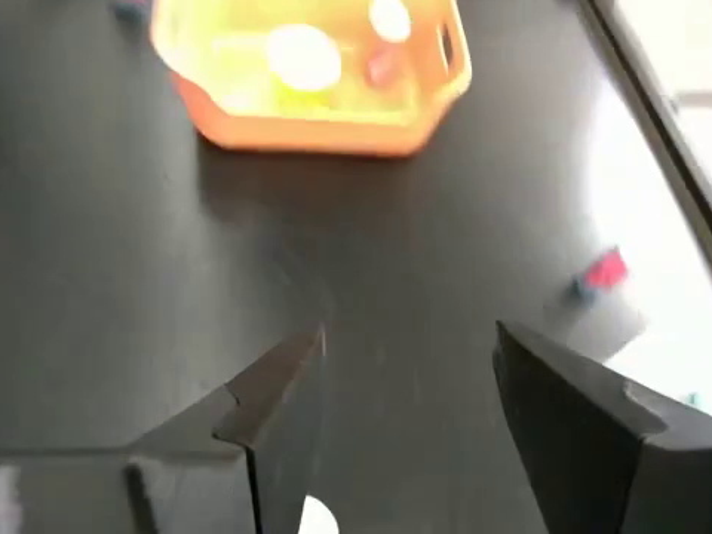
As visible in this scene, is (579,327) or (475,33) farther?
(475,33)

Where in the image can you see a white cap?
(321, 518)

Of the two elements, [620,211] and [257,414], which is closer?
[257,414]

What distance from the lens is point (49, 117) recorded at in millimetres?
349

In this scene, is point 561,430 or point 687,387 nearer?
point 561,430

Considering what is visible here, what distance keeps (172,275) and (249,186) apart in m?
0.084

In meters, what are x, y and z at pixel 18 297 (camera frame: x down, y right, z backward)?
(0.018, -0.198, -0.288)

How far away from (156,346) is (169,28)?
0.663 ft

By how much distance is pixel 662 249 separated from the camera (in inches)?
14.75

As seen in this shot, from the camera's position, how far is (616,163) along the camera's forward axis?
0.412m

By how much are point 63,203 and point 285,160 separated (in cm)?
15.0

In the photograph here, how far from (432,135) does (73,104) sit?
0.273 meters

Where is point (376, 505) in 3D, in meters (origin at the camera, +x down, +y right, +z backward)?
(0.131, 0.011, -0.265)

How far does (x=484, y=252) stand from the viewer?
351 millimetres

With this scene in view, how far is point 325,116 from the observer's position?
32.4cm

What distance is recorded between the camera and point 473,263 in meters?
0.345

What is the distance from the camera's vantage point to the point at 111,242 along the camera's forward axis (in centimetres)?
31.3

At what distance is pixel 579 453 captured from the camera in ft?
0.233
